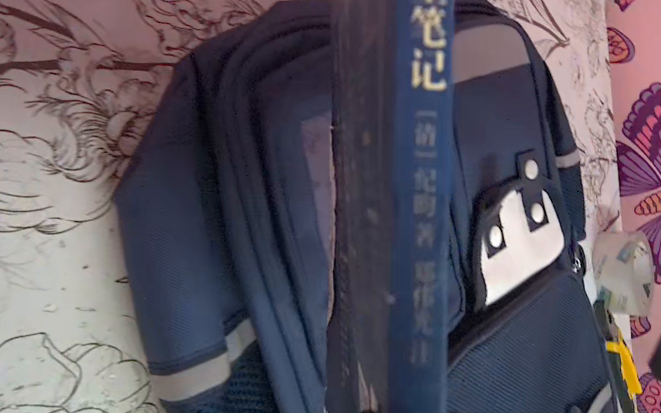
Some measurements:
Does the point at (166, 159) fall at a range of less than 440 mm from the camera? Reply YES or NO. YES
Please tell me the depth of the point at (269, 343) as seen from the camera. Use mm. 245 mm
What is the distance between the camera and the point at (250, 268) in mm? 238 mm
Of the point at (570, 109) and the point at (515, 275), which has the smaller depth? The point at (515, 275)
